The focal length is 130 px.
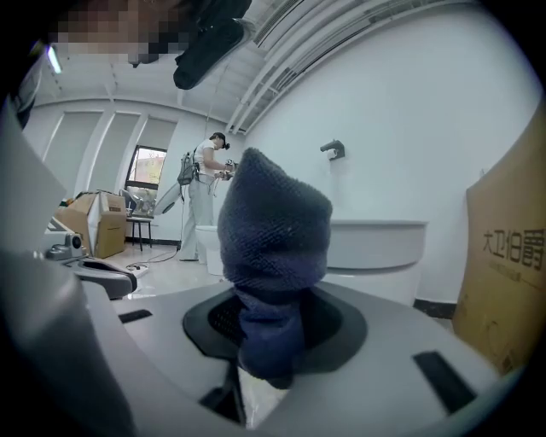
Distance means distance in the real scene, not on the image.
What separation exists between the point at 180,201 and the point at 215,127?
68.99 inches

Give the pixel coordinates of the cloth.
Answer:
[274, 230]

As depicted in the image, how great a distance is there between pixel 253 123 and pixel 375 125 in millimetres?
2296

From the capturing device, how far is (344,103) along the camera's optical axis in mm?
827

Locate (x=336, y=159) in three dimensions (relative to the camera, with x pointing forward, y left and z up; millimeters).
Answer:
(906, -454, 447)

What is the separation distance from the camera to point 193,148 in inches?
81.68

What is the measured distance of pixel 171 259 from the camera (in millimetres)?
1204

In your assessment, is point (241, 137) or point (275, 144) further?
point (241, 137)

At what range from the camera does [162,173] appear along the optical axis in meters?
1.762

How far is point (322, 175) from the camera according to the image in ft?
3.316

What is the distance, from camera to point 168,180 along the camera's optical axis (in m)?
1.829

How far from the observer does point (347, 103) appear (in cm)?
80.1

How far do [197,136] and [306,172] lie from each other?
7.985 ft

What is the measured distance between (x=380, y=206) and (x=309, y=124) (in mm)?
1066

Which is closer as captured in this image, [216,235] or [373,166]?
[373,166]

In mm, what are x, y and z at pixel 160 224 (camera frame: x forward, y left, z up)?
(1741, 1982, -123)

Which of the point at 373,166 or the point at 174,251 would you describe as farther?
the point at 174,251

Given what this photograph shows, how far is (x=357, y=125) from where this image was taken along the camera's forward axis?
757mm
